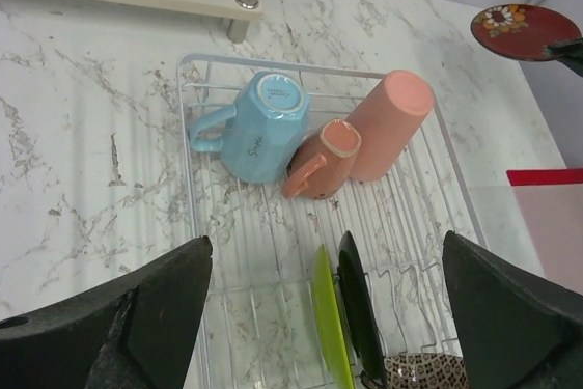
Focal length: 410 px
Going sideways, which direction moves the gripper away from the light blue cup: right or left?
right

Does the distance from the fingertips to the small salmon mug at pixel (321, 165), in a straight line, come to more than 200 mm?
Yes.

